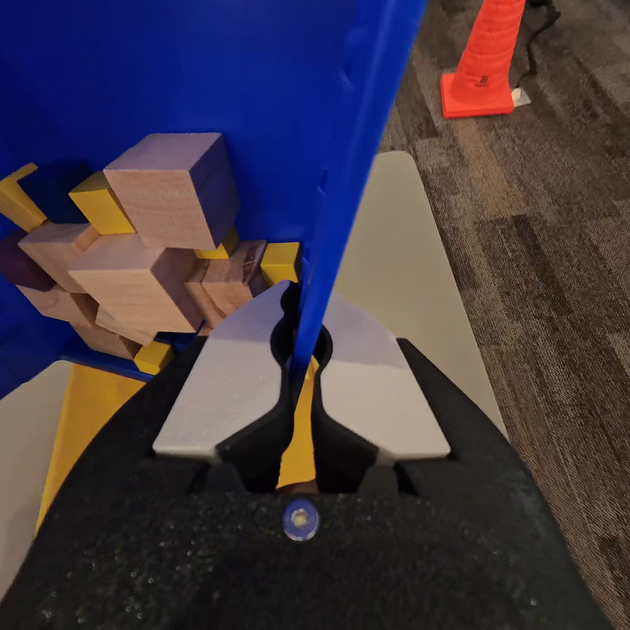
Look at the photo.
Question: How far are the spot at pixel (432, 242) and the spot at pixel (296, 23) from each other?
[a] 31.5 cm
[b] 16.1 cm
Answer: [a]

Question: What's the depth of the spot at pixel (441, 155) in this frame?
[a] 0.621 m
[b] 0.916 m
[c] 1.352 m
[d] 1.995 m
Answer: [c]

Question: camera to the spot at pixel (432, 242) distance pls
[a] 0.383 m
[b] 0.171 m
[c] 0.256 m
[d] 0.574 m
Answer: [a]

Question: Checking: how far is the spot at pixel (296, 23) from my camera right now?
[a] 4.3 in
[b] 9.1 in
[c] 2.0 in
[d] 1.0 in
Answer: [a]

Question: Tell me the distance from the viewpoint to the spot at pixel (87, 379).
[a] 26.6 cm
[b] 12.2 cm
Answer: [a]

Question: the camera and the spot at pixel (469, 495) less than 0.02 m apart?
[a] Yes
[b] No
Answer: [b]

